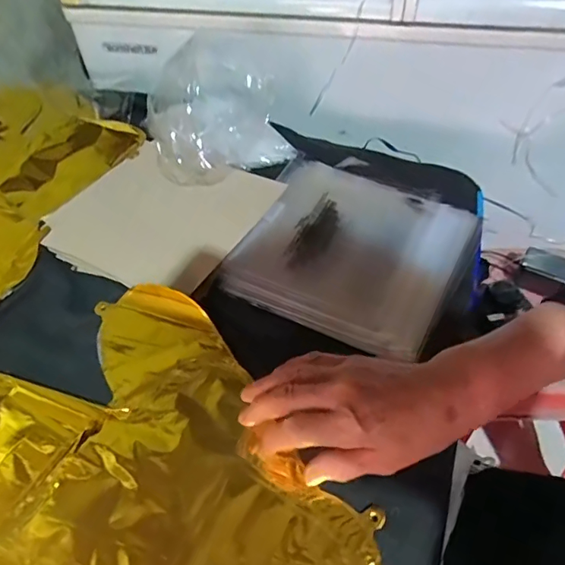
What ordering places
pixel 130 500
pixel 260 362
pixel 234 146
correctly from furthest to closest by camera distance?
pixel 234 146, pixel 260 362, pixel 130 500

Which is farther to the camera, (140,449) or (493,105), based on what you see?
(493,105)

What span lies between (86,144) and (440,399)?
21.49 inches

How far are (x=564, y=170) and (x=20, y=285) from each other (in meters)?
0.805

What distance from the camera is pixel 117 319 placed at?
18.64 inches

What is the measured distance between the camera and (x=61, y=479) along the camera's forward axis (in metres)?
0.396

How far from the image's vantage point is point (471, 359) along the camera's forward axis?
351 mm

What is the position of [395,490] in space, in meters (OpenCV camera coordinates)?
(0.088, 0.164, 0.375)

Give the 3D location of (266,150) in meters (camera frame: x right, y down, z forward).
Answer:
(-0.021, -0.168, 0.610)

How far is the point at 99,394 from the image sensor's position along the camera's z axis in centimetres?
43.7

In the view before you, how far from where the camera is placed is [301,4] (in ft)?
2.228

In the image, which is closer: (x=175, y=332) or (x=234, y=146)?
(x=175, y=332)

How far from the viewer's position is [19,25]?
0.781m

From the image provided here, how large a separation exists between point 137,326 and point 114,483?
0.142 m

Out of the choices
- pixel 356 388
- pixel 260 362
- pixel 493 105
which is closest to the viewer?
pixel 356 388

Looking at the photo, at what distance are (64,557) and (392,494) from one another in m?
0.254

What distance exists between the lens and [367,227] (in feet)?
1.775

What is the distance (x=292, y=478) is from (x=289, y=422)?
0.065m

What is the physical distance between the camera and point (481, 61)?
0.679 metres

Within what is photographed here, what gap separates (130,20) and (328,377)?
66.5 centimetres

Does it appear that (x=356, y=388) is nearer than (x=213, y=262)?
Yes

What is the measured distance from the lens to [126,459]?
0.410 meters

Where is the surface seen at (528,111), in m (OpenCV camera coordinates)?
(0.373, -0.259, 0.725)
